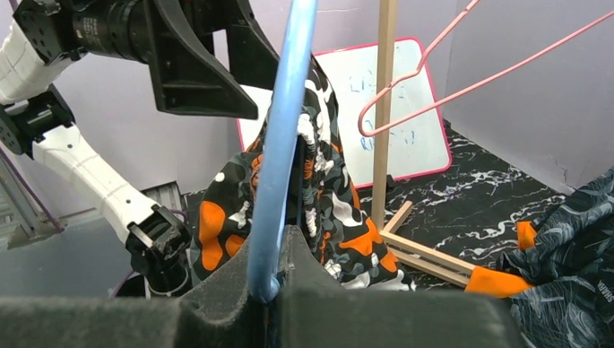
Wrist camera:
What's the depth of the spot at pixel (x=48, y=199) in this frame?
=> 801 millimetres
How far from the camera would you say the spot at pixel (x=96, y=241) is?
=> 759 millimetres
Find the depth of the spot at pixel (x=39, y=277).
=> 689 millimetres
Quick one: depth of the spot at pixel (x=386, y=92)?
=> 511 millimetres
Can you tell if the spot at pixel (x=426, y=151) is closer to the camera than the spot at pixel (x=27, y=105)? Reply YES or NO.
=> NO
